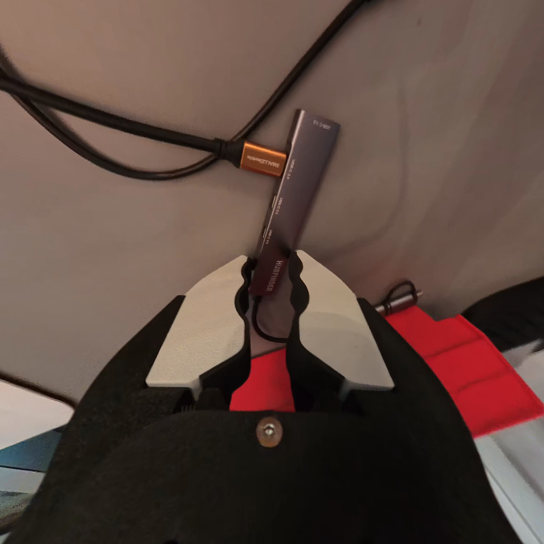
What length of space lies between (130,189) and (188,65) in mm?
57

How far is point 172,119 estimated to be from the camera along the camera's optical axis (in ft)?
0.313

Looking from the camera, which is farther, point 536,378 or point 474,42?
point 536,378

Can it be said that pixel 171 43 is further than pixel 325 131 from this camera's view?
No

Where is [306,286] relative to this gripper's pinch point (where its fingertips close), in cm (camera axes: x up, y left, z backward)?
(-1.5, -1.6, 4.4)

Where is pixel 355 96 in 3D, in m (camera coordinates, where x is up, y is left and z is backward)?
(0.080, -0.038, -0.104)

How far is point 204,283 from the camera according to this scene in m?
0.100

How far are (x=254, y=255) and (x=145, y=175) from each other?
0.070 meters

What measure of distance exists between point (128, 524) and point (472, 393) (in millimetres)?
193

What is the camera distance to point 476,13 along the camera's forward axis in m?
0.095

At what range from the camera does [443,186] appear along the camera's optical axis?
0.144 m

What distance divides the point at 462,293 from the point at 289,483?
0.263 meters

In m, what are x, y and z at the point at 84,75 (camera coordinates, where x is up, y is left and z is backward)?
(0.071, 0.068, -0.082)

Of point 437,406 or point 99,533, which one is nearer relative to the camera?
point 99,533

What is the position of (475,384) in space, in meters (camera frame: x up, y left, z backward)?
(-0.075, -0.136, -0.152)

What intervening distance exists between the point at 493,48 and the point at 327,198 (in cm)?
9.5

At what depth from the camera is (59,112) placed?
8.7 centimetres

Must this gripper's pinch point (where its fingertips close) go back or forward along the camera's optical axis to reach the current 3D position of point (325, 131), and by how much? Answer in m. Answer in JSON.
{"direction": "back", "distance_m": 0.039}

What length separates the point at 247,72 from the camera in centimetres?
9.2

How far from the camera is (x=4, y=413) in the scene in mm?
180

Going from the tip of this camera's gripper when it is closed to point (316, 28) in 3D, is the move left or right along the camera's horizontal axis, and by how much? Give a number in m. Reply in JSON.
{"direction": "right", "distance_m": 0.018}

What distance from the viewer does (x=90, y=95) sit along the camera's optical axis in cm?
8.6

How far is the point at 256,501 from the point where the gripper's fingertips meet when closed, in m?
0.115

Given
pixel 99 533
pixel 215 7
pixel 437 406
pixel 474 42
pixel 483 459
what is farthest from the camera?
pixel 483 459

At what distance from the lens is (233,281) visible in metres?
0.102

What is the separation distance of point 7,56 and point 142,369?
0.112 m

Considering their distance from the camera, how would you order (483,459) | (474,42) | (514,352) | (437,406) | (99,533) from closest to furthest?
(99,533) → (437,406) → (474,42) → (514,352) → (483,459)
